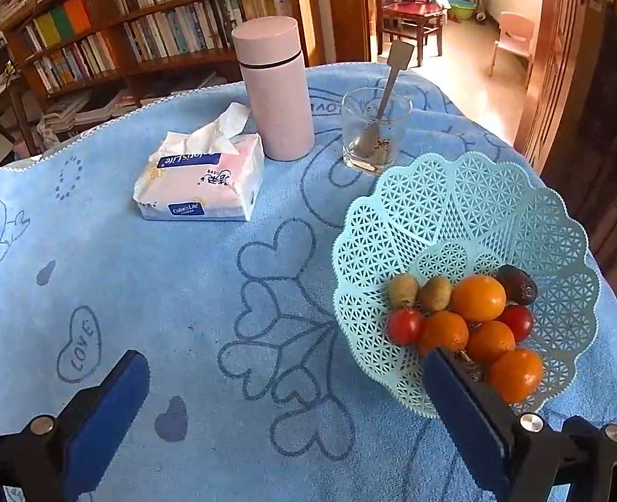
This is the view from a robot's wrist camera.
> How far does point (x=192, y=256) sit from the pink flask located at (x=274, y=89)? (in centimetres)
roughly 18.2 cm
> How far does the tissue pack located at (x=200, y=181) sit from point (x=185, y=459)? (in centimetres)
roughly 24.5 cm
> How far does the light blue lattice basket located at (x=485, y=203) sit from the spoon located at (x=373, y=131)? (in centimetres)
roughly 12.5 cm
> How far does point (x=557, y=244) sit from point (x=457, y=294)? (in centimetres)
roughly 10.6 cm
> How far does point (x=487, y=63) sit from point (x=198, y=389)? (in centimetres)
roughly 294.3 cm
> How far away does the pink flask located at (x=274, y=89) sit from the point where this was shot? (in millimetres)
roughly 308 mm
